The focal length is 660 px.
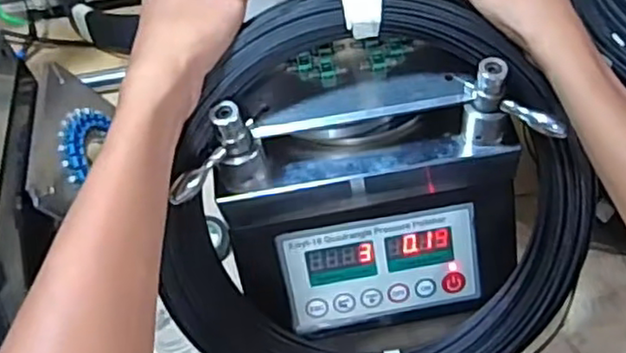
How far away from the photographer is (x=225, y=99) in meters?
0.42

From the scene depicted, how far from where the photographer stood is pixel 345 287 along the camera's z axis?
0.52 meters

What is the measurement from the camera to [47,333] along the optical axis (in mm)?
299

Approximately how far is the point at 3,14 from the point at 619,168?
87.0 cm

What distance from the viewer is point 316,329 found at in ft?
1.75

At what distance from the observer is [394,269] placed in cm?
51.9

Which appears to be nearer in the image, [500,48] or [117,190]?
[117,190]

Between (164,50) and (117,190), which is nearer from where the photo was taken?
(117,190)

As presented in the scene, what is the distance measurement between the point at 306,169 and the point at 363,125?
0.208 feet

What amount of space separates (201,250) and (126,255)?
15.8 centimetres

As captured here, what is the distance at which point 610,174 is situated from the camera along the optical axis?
36.7cm

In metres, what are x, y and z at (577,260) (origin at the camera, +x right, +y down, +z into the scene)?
(0.193, 0.062, 0.466)

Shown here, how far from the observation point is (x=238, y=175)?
0.46 m

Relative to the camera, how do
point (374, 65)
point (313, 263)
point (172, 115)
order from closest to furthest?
point (172, 115) < point (374, 65) < point (313, 263)

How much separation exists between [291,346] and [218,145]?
0.17m

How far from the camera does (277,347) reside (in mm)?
508

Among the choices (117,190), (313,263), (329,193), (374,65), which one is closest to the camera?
(117,190)

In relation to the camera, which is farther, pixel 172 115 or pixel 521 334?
pixel 521 334

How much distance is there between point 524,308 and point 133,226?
29.5 cm

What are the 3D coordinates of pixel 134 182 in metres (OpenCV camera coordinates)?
(-0.091, 0.003, 0.352)

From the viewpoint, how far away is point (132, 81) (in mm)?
376

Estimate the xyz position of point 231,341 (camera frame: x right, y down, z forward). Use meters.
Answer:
(-0.059, 0.120, 0.490)

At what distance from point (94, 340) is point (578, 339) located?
18.66 inches
